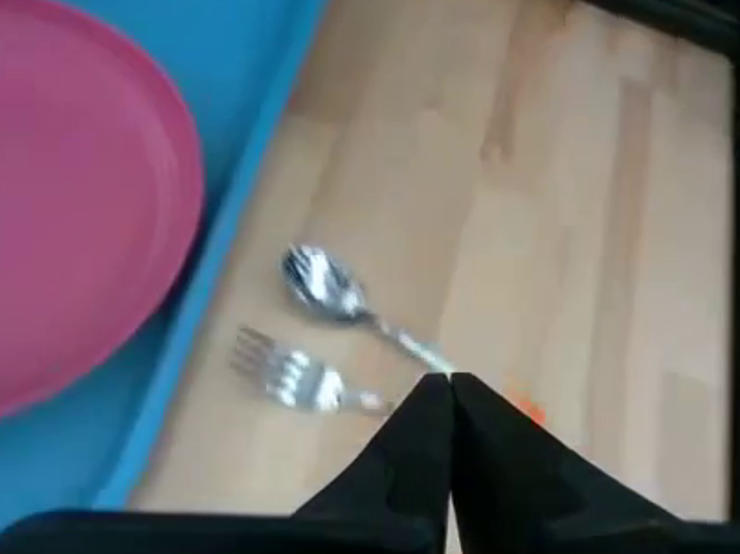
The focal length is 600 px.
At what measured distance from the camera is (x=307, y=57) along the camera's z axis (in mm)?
430

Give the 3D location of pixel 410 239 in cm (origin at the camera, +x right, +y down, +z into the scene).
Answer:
(2.6, -2.4, 37.8)

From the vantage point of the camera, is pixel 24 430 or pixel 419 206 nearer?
pixel 24 430

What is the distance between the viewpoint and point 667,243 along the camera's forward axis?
41.5cm

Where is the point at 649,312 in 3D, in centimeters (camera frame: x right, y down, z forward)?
(18.5, 2.4, 38.6)

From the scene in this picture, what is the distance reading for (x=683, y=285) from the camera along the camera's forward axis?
0.400m

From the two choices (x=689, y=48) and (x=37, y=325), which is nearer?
(x=37, y=325)

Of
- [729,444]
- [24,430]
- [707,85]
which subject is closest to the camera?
[24,430]

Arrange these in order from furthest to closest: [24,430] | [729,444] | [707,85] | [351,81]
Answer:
[707,85], [351,81], [729,444], [24,430]

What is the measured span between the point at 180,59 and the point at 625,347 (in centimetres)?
34.8

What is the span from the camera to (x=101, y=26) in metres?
0.365

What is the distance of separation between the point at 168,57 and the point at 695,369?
0.403 meters

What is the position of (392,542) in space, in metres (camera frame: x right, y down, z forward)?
(0.001, 0.016, 0.034)

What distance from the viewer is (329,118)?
1.344 ft

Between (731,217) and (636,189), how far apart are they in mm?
83

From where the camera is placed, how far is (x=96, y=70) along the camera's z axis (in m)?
0.368

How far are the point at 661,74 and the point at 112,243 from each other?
17.51 inches

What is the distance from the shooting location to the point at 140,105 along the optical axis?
0.364 metres

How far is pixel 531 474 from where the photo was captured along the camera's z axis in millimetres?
66

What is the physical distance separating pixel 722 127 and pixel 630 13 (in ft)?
0.419

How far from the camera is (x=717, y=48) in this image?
518 mm

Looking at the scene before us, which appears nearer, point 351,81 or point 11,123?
point 11,123

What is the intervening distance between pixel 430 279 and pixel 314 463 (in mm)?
131
